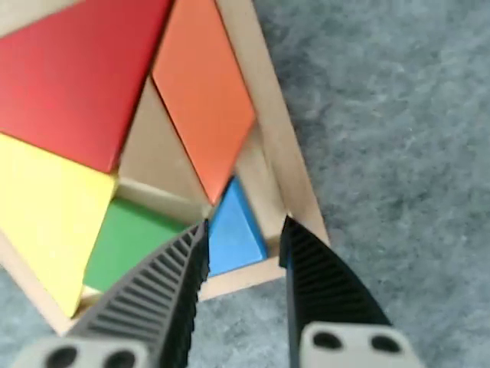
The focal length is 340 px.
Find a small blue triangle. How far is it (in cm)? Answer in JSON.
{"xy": [233, 238], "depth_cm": 13.5}
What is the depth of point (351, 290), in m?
0.090
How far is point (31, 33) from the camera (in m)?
0.103
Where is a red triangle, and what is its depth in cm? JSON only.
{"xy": [73, 76], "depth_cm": 10.8}
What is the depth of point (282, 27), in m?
0.109
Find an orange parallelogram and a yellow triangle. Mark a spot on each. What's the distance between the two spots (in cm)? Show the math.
Orange parallelogram: pixel (203, 100), depth ≈ 11.2 cm
Yellow triangle: pixel (42, 208), depth ≈ 12.8 cm
Difference across the image ≈ 7.1 cm
Depth difference = 12.8 − 11.2 = 1.6 cm
Total distance = √(difference across the image² + depth difference²) = √(7.1² + 1.6²) = 7.3 cm
